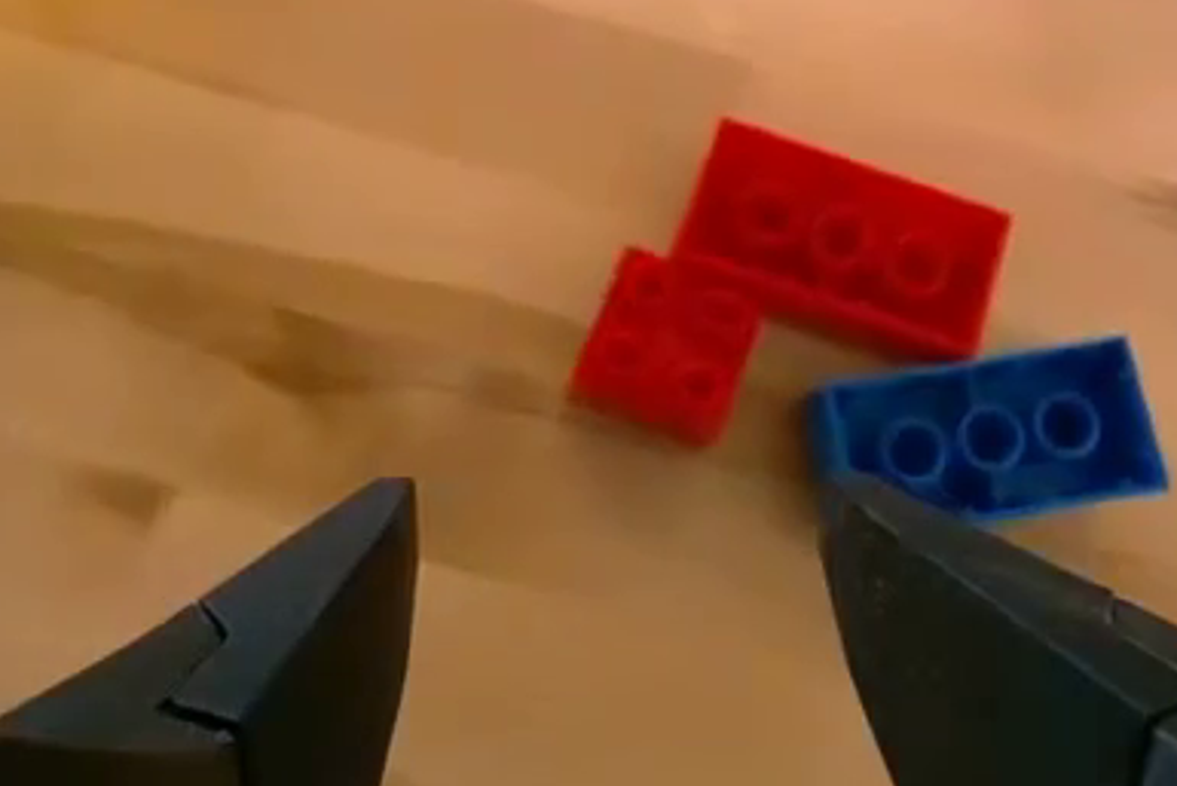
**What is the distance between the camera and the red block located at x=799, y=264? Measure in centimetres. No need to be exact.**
The depth is 22 cm.

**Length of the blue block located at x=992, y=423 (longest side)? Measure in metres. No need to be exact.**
Looks like 0.07 m.

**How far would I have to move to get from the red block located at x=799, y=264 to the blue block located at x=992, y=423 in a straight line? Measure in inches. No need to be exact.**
Roughly 2 in in a straight line.

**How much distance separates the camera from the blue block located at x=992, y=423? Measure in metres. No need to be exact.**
Close to 0.20 m.

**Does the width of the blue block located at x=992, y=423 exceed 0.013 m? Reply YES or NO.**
YES

